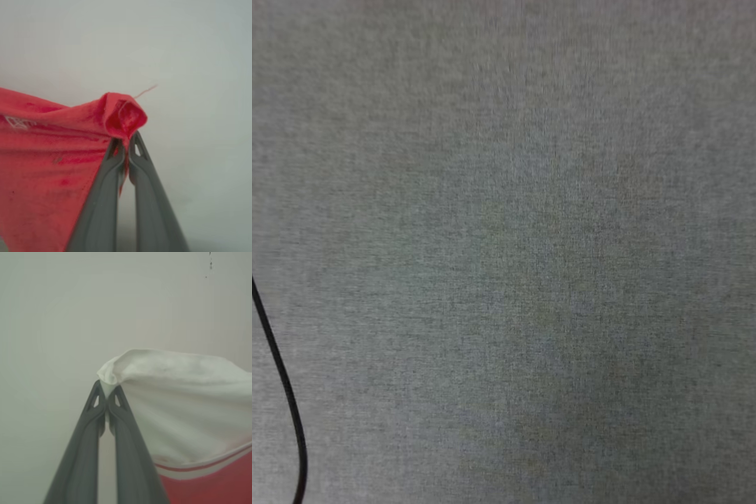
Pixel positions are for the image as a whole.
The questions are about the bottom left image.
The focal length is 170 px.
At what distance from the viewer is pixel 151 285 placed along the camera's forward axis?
0.35 meters

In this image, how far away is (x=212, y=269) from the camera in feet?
1.16

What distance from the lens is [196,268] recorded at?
347 millimetres

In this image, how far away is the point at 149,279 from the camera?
0.34 m

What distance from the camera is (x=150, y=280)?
34.5 centimetres

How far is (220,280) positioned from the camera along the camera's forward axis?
357 mm

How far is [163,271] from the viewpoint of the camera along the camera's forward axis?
1.126 ft

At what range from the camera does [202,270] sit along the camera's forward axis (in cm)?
35.0
